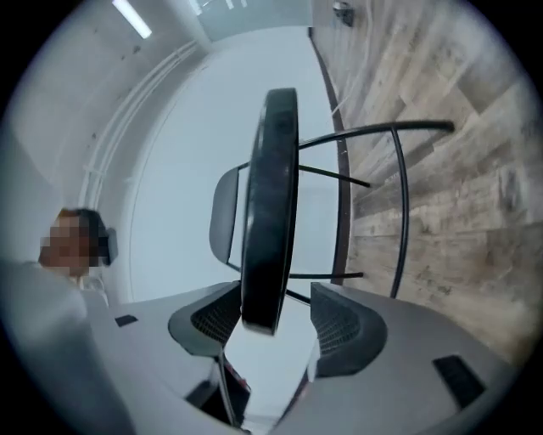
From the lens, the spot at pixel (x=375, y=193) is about 43 cm away.
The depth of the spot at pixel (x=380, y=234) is 38 cm.
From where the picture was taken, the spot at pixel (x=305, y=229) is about 72 cm away.
